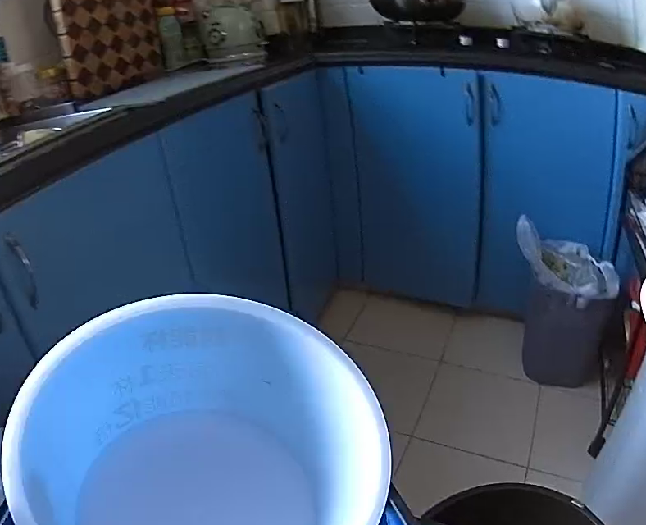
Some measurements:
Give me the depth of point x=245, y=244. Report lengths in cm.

111.6 cm

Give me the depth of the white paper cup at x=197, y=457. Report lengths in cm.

12.8 cm

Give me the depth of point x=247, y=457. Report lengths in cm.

13.1 cm

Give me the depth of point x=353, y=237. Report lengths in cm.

160.1 cm

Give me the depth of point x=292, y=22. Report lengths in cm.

164.0 cm

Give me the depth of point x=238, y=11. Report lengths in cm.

144.8 cm

